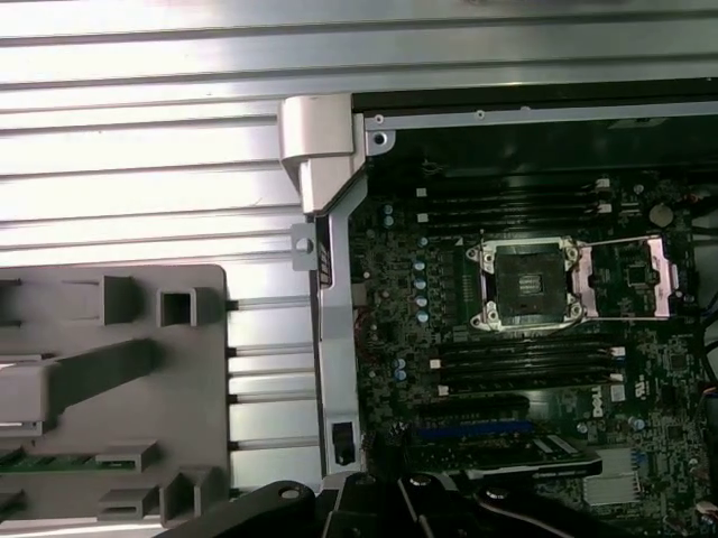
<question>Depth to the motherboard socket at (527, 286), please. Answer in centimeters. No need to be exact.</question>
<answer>roughly 36 centimeters</answer>
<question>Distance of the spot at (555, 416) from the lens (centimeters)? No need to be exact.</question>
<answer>roughly 36 centimeters</answer>
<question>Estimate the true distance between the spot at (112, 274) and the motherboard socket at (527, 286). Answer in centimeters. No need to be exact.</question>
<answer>roughly 35 centimeters</answer>
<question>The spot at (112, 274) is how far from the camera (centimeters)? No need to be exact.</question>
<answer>roughly 37 centimeters</answer>
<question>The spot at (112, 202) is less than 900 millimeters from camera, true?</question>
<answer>yes</answer>
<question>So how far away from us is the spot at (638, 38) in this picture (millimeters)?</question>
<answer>roughly 384 millimeters</answer>
